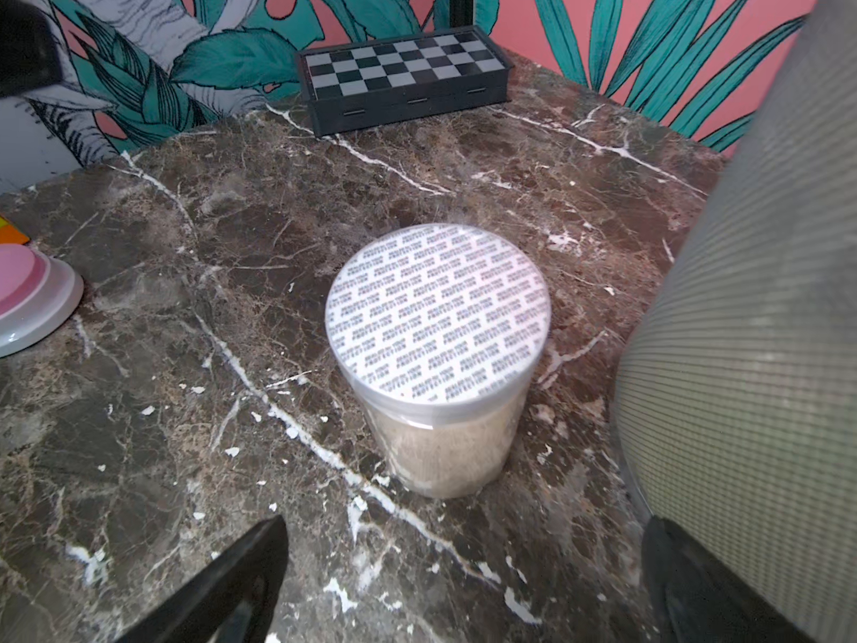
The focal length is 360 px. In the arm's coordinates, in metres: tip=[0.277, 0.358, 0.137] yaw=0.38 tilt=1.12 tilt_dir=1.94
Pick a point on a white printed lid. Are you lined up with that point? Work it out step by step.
White printed lid: at (440, 311)
Where the gripper would land if lowered vertically: (459, 581)
Error right in the image ~ -0.009 m
Error up in the image ~ 0.067 m
Image right, in the arm's axes = (cos(yaw), sin(yaw)) = (cos(0.38), sin(0.38)) = (0.929, 0.371)
Image up, in the arm's axes = (-sin(yaw), cos(yaw)) = (-0.371, 0.929)
Move = error right * image right + error up * image up = -0.009 * (0.929, 0.371) + 0.067 * (-0.371, 0.929) = (-0.033, 0.059) m
Goal = tip + move = (0.277, 0.358) + (-0.033, 0.059) = (0.244, 0.417) m
Distance to move = sqrt((-0.033)**2 + 0.059**2) = 0.068 m
Lined up (within 0.02 m)? 0.068 >= 0.02, so no
